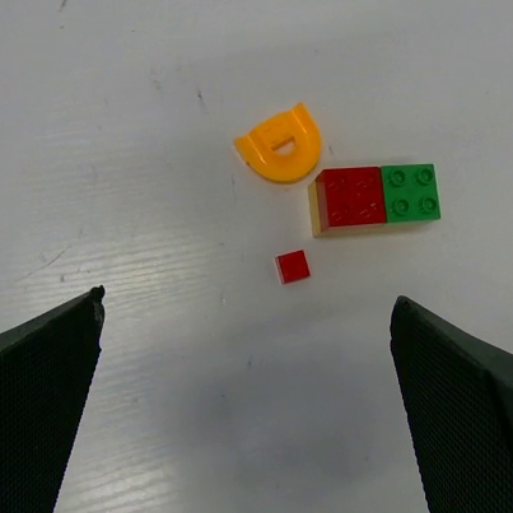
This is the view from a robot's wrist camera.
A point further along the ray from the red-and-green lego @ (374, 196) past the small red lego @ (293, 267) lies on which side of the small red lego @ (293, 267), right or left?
Left
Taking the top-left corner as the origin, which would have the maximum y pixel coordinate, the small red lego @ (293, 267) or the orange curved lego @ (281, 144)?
The small red lego
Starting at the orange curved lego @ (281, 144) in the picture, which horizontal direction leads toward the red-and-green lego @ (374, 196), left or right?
Right
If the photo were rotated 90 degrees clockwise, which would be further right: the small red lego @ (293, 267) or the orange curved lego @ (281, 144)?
The orange curved lego
